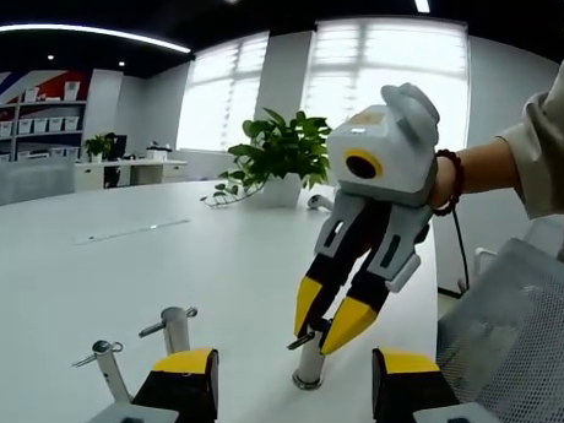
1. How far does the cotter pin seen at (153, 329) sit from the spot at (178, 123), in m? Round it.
The straight-line distance between the spot at (178, 123) and the cotter pin seen at (153, 329) is 4.63 metres.
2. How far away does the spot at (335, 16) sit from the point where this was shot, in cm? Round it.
The distance from the camera to the spot at (335, 16) is 236 centimetres.
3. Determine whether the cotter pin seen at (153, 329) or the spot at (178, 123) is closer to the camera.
Of the cotter pin seen at (153, 329) and the spot at (178, 123), the camera is closer to the cotter pin seen at (153, 329).
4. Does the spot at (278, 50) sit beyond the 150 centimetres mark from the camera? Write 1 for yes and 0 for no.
1
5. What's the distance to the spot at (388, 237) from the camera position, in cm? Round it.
The spot at (388, 237) lies at roughly 18 centimetres from the camera.
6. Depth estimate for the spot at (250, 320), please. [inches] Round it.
The spot at (250, 320) is at a depth of 11 inches.
